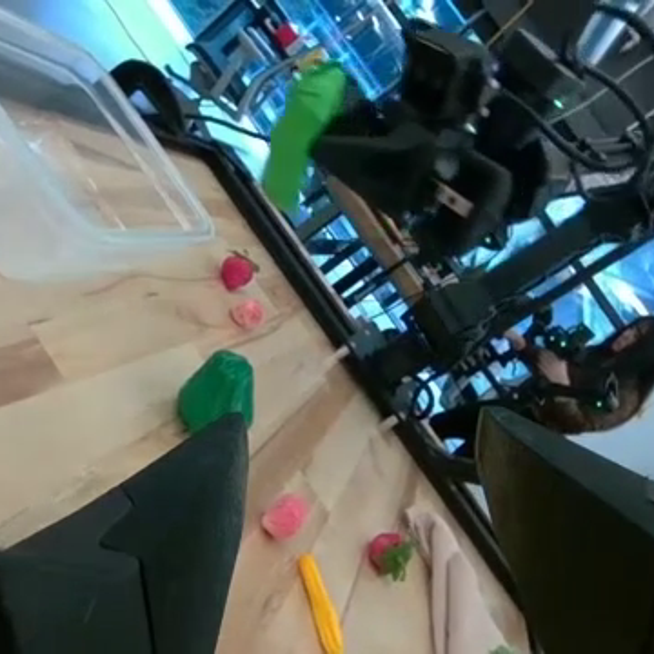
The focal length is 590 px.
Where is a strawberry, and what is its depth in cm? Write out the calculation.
Position in the image: (391, 551)
Edge pixels: (381, 575), (396, 534)
Apparent span = sqrt((396 - 381)^2 + (575 - 534)^2) = 44 px
Physical span: about 3.5 cm
Depth = focal length * physical span / apparent span = 590 * 3.5 / 44 = 46.9 cm
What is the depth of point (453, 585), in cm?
54.7
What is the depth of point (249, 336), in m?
0.55
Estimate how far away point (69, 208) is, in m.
0.28
